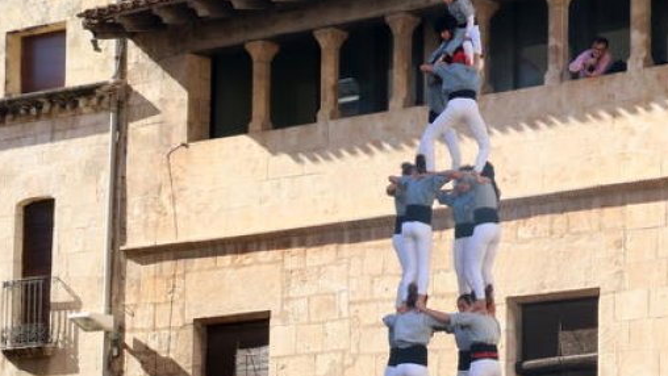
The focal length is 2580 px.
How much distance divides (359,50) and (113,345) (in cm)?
511

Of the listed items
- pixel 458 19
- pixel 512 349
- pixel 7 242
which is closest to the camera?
pixel 458 19

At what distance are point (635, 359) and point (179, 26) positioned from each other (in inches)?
335

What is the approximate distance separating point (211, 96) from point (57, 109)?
242 centimetres

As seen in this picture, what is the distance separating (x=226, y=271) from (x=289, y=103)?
7.45 ft

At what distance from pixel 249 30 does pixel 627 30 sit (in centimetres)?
563

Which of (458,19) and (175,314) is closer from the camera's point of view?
(458,19)

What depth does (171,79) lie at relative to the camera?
110 ft

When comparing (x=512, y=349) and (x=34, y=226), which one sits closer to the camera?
(x=512, y=349)

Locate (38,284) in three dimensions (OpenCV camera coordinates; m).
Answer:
(-3.92, 1.29, 34.60)

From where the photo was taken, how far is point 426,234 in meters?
23.1

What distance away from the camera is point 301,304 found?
31.5 m

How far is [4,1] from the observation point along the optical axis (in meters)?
35.9

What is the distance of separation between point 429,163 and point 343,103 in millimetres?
8333

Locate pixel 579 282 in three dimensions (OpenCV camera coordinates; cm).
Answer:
(274, 105, 2883)

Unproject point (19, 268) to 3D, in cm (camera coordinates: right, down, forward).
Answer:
(-423, 109, 3496)

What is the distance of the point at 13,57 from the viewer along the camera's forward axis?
35.6 metres

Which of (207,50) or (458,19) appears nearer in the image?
(458,19)

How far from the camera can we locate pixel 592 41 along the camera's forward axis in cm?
2945

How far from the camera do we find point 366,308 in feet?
101

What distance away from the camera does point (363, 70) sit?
3186cm

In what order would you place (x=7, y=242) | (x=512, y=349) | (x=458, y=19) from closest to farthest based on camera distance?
(x=458, y=19) → (x=512, y=349) → (x=7, y=242)

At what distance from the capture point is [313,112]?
32273 millimetres
